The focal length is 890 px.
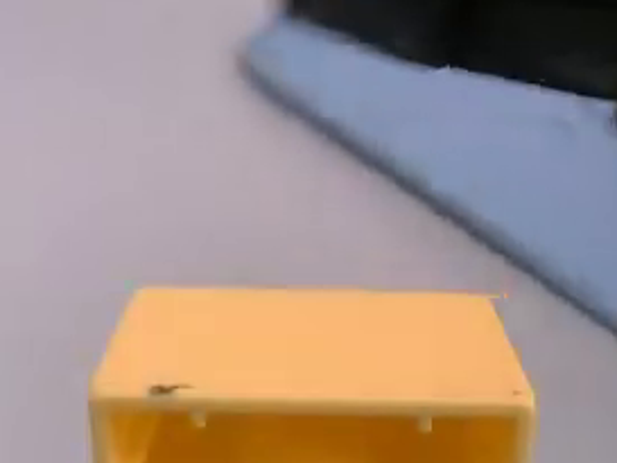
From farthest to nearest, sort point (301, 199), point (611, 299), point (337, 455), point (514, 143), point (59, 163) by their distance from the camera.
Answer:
point (514, 143)
point (611, 299)
point (301, 199)
point (59, 163)
point (337, 455)

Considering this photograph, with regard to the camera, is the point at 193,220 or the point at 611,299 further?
the point at 611,299

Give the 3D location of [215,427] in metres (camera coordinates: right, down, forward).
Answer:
(-0.007, 0.016, 0.070)

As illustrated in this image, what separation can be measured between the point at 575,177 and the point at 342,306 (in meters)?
0.61

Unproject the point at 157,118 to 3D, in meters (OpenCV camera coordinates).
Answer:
(-0.083, -0.061, 0.486)

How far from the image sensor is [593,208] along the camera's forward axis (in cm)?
63.7

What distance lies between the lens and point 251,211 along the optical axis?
18.50 inches

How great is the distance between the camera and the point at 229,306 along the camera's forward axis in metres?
0.08

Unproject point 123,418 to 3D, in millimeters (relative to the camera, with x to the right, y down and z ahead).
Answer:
(-15, 15, 69)

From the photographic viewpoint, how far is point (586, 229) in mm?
611

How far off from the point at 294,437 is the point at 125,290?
1.099ft

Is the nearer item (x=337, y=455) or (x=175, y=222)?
(x=337, y=455)

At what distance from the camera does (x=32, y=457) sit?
31.9 cm

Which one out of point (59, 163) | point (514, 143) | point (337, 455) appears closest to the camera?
point (337, 455)

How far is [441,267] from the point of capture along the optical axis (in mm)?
514

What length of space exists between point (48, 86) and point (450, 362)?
428 mm

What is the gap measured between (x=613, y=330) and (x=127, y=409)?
1.752 feet

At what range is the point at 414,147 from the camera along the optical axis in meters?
0.58

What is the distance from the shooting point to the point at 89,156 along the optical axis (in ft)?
1.45

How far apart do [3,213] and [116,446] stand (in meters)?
0.35

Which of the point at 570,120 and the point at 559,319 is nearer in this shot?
the point at 559,319

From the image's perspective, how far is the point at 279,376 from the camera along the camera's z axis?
67mm

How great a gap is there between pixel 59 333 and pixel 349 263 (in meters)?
0.17
